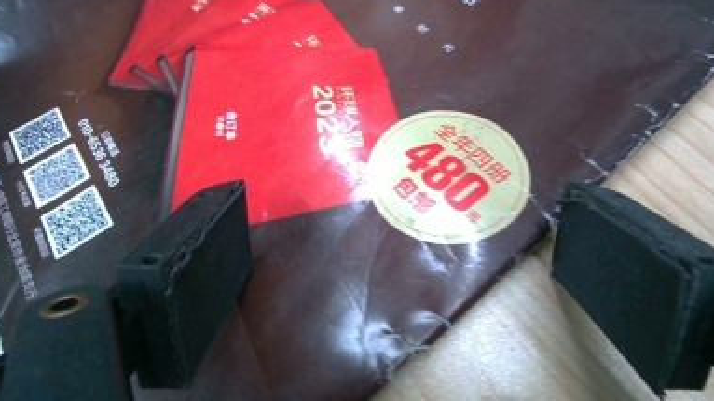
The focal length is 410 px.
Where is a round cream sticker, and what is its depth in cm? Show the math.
Position in the image: (446, 170)
Edge pixels: (368, 177), (528, 177)
Apparent span = 528 - 368 = 160 px
True span ≈ 4.2 cm
Depth = focal length · true span / apparent span = 410 · 4.2 / 160 = 10.8 cm
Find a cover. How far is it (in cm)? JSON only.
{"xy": [545, 51], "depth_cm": 12.8}
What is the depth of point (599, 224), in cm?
7.2
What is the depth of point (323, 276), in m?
0.10
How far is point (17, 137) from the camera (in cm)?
11.7
